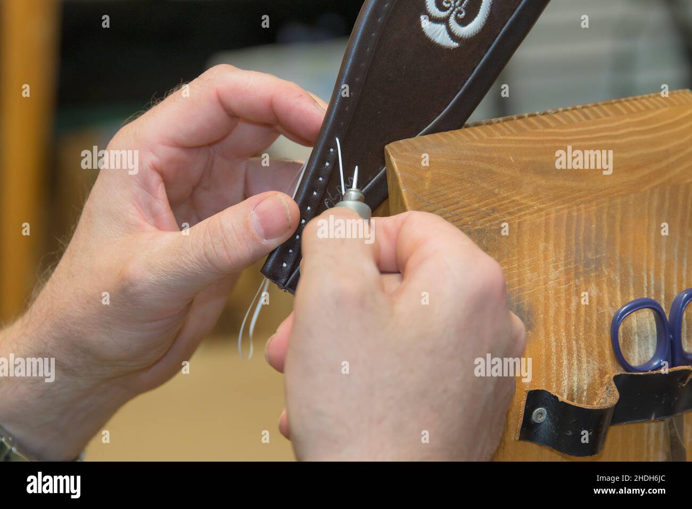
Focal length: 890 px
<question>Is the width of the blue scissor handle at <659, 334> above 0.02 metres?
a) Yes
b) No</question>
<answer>a</answer>
